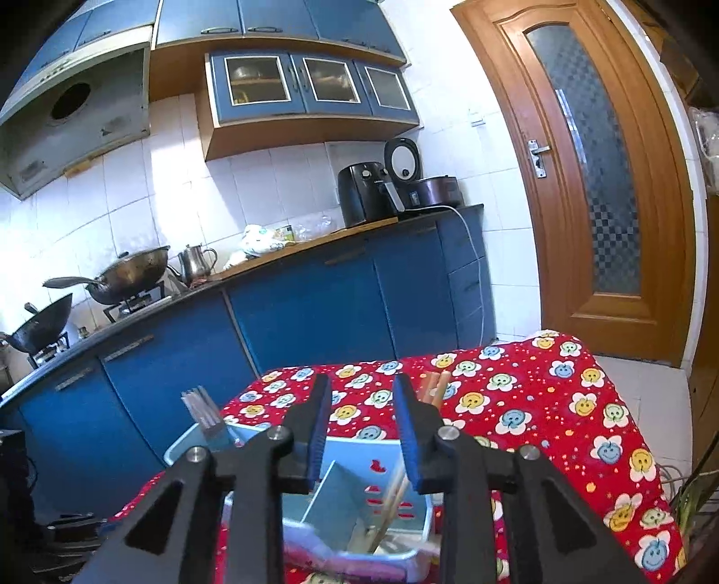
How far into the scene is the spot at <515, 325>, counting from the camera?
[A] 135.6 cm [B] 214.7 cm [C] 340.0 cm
[A] 135.6 cm
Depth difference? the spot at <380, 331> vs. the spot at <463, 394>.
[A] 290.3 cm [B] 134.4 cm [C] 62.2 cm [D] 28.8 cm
[C] 62.2 cm
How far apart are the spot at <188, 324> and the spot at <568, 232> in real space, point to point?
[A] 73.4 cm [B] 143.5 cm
[B] 143.5 cm
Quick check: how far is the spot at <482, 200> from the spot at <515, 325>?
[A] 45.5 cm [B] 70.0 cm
[B] 70.0 cm
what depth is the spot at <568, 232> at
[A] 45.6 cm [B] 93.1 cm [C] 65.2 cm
[B] 93.1 cm
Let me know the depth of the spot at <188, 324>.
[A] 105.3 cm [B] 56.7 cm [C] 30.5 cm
[B] 56.7 cm
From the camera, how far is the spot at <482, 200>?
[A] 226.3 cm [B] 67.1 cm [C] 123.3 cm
[C] 123.3 cm
